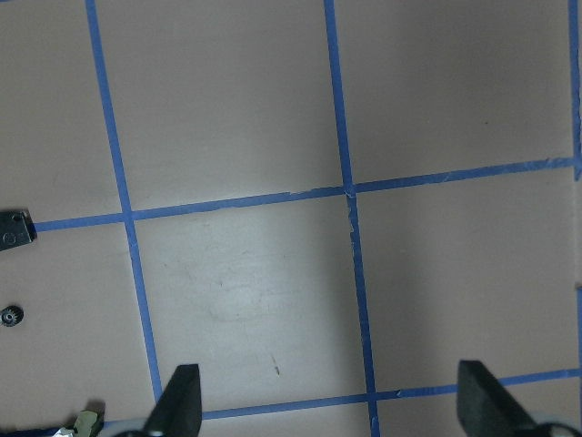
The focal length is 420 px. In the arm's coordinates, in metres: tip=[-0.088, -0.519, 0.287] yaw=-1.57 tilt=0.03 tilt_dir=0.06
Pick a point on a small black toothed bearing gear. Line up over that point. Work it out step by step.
Small black toothed bearing gear: pixel (13, 314)
Where the gripper would land: (307, 250)
Gap right in the image ≈ -0.324 m
Gap up in the image ≈ -0.065 m
Image right, in the arm's axes = (cos(yaw), sin(yaw)) = (cos(-1.57), sin(-1.57)) = (0.001, -1.000)
Image up, in the arm's axes = (-sin(yaw), cos(yaw)) = (1.000, 0.001)
Move = gap right * image right + gap up * image up = -0.324 * (0.001, -1.000) + (-0.065) * (1.000, 0.001) = (-0.065, 0.324) m
New position = tip + move = (-0.088, -0.519) + (-0.065, 0.324) = (-0.153, -0.195) m
Distance to move = sqrt((-0.065)^2 + 0.324^2) = 0.330 m
Lined up before moving (within 0.02 m)? 0.330 >= 0.02, so no
